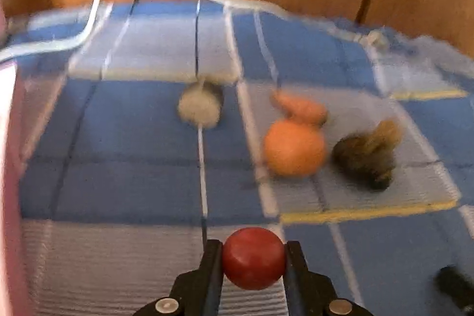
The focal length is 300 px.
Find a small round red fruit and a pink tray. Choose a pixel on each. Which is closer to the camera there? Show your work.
Small round red fruit: pixel (254, 258), depth ~ 10.5 cm
Pink tray: pixel (11, 143), depth ~ 15.1 cm
Depths: 10.5 < 15.1
Answer: small round red fruit
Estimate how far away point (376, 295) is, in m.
0.150
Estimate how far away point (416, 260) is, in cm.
17.0
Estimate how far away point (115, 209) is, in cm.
16.1
